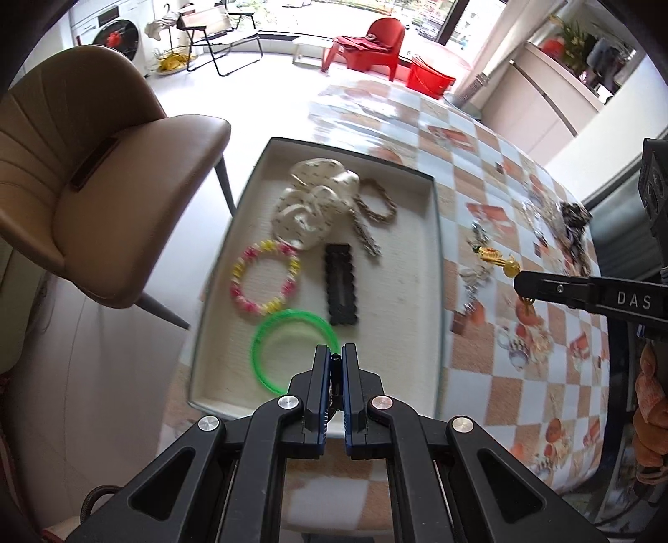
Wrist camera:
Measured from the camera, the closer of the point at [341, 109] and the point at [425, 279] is the point at [425, 279].
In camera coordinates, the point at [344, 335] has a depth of twenty-three centimetres.
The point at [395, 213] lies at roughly twenty-nine centimetres from the camera.
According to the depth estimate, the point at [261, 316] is twenty-two centimetres from the camera.
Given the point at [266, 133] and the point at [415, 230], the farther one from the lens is the point at [266, 133].
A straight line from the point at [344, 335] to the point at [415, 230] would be fifteen centimetres long.
